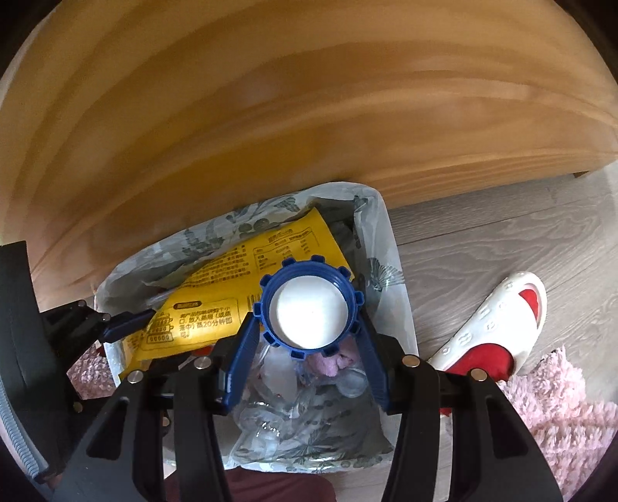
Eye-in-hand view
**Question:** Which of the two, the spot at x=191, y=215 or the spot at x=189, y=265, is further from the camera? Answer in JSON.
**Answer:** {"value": "spot at x=189, y=265"}

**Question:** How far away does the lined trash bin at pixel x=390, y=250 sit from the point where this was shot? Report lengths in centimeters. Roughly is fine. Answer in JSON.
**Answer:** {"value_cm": 12}

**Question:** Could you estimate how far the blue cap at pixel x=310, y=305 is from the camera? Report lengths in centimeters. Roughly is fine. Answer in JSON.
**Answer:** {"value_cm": 12}

